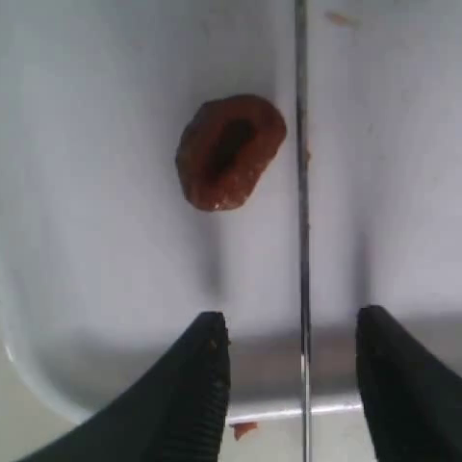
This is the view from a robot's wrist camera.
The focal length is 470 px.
- You're trying to reach the tray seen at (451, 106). Move left or right?
- For the tray, it's right.
- Figure out if the end effector must move up or down in its own image frame to point at the tray.
- Direction: up.
